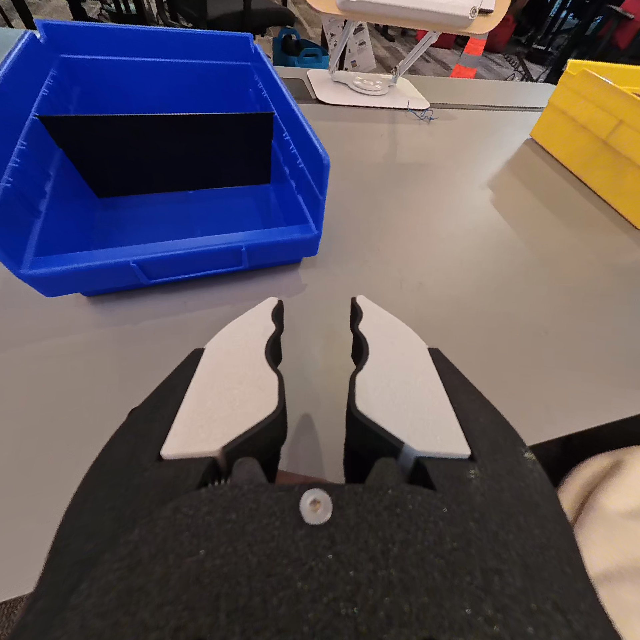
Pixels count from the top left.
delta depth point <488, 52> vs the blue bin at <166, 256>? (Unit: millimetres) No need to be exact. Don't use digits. three thousand two hundred ninety-nine millimetres
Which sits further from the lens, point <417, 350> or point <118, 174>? point <118, 174>
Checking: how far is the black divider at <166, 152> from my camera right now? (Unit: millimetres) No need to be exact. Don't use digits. two hundred sixty-six millimetres
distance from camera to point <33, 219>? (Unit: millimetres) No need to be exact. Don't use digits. one hundred ninety millimetres
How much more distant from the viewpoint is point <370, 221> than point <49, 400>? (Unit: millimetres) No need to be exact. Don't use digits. one hundred forty millimetres
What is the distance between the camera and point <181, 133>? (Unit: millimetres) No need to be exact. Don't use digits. two hundred fifty-six millimetres
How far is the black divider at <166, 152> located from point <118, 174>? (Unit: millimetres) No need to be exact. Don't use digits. fifty-four millimetres
